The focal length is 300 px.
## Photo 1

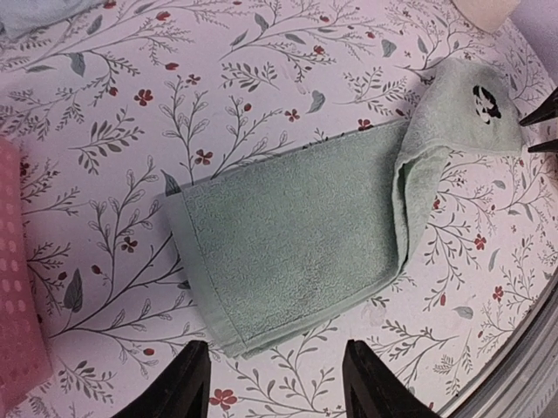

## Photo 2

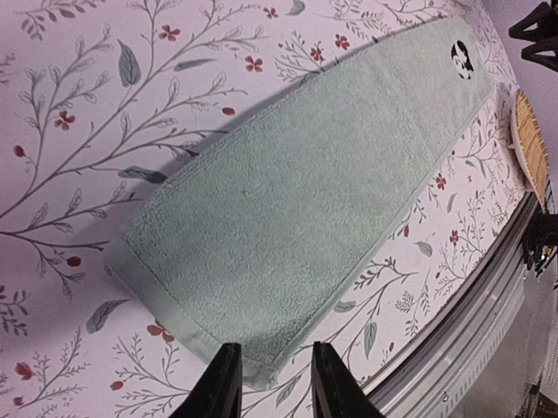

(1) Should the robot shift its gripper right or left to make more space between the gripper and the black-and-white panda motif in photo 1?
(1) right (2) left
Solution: 2
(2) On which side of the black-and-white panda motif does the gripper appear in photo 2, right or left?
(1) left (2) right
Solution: 1
